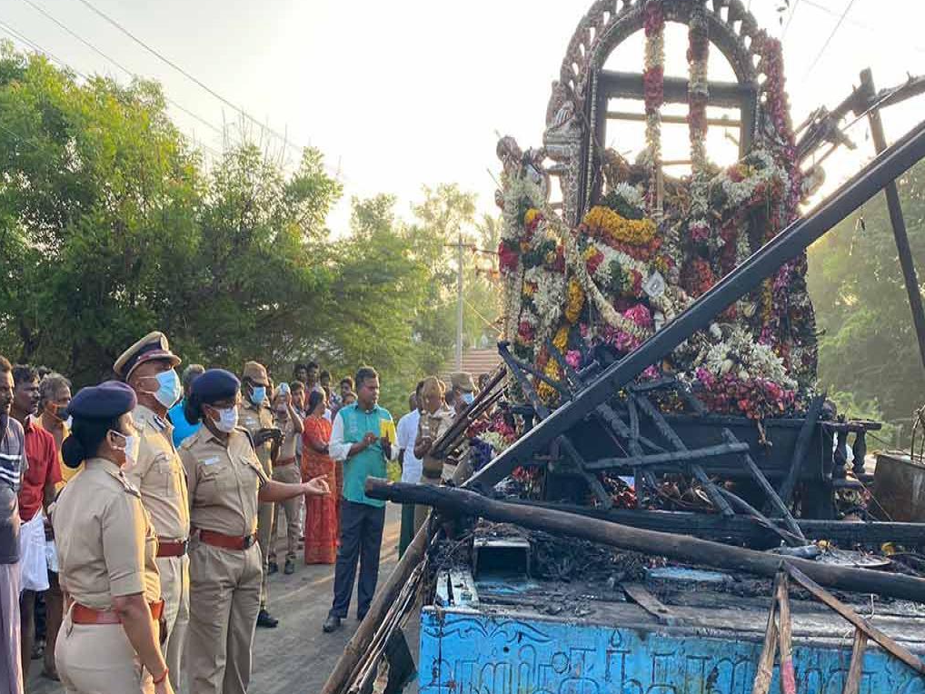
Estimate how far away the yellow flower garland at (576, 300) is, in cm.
539.1
